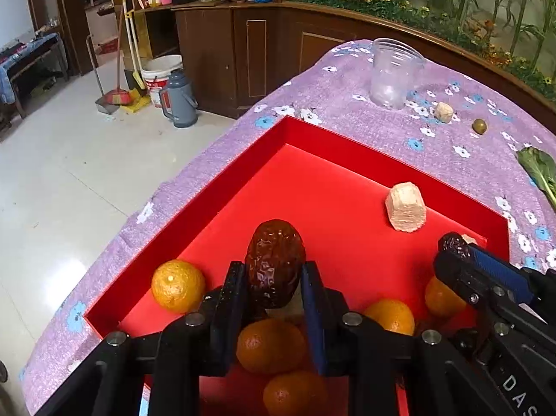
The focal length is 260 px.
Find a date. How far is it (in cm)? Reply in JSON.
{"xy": [275, 263], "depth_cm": 11.2}
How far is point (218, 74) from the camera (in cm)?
139.5
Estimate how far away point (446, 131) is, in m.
0.301
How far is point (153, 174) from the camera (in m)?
1.307
